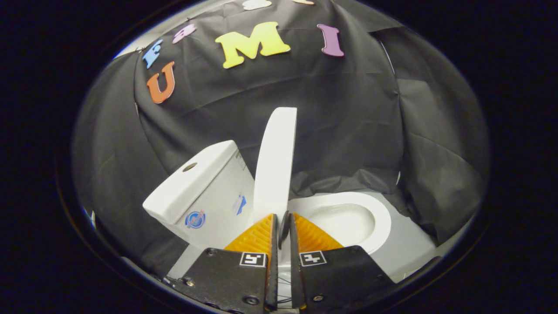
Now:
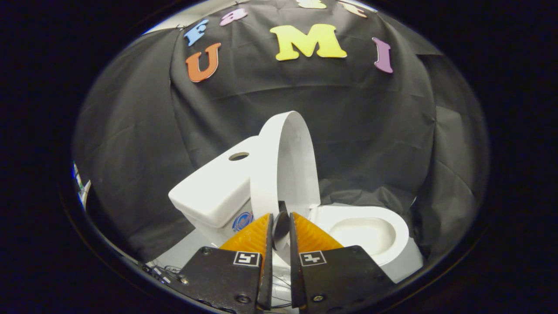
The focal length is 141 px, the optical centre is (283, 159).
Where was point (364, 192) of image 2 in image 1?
[343, 177]
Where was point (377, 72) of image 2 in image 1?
[326, 58]
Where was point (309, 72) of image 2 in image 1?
[257, 73]
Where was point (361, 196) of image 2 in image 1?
[341, 182]
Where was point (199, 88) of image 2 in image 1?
[162, 108]
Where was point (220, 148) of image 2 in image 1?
hidden
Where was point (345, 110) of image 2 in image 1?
[300, 102]
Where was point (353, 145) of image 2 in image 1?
[318, 135]
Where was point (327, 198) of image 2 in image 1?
[307, 190]
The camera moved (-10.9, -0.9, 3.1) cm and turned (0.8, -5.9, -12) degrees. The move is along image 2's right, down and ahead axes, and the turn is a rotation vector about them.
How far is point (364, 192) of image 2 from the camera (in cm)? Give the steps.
Same point in image 1: (343, 177)
Lens distortion: too large to triangulate
Depth ≈ 103.5 cm
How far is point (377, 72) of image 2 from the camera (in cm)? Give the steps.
Same point in image 1: (326, 58)
Lens distortion: too large to triangulate
Depth ≈ 51.3 cm
